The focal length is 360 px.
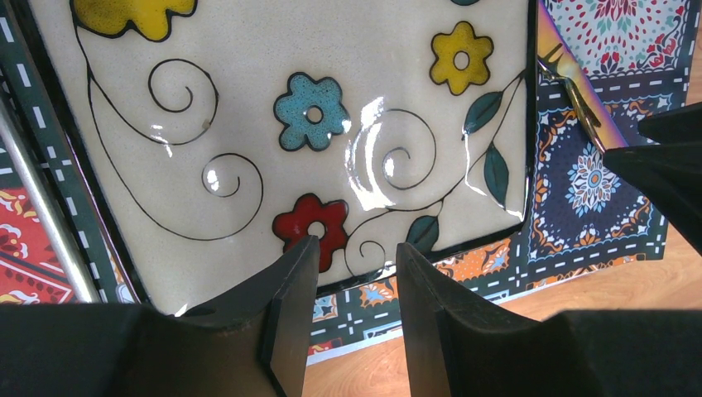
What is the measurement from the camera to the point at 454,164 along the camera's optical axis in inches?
7.66

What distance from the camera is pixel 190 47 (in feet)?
0.474

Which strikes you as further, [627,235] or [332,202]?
[627,235]

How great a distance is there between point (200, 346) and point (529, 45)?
0.197 m

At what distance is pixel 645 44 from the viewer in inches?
8.72

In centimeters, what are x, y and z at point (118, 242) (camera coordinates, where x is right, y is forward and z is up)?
(-10.3, 15.3, -1.8)

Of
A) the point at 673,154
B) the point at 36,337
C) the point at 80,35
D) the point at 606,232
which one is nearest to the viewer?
the point at 36,337

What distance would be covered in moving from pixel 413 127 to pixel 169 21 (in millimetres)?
116

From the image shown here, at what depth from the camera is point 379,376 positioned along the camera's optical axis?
0.780 ft

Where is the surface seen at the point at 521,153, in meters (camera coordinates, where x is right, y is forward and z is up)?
(0.090, 0.196, 0.027)

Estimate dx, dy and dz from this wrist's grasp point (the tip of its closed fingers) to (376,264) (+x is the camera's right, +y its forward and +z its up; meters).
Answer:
(0.011, 0.040, -0.014)

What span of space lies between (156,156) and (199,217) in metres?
0.032

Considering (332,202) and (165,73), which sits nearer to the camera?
(165,73)

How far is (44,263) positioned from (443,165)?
0.641ft

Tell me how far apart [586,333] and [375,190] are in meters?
0.155

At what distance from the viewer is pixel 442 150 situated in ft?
0.625

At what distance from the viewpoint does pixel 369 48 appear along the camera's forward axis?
166 mm

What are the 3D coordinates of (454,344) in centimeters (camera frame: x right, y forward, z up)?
(1.6, 5.7, -2.3)

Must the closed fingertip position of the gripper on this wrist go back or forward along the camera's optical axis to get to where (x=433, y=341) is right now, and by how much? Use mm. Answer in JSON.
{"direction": "back", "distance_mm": 77}

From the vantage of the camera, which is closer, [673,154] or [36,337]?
[36,337]

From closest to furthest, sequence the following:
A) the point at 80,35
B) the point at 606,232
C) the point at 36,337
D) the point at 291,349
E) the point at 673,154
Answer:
1. the point at 36,337
2. the point at 291,349
3. the point at 80,35
4. the point at 673,154
5. the point at 606,232

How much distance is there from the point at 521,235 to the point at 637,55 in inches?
5.27

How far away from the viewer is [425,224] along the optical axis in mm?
195

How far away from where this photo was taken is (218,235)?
0.167 metres

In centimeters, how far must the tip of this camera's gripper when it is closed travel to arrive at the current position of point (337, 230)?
3.5

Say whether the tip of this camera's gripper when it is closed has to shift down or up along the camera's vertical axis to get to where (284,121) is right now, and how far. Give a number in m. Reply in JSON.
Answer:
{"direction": "up", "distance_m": 0.055}

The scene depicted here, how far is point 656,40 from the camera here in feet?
0.729
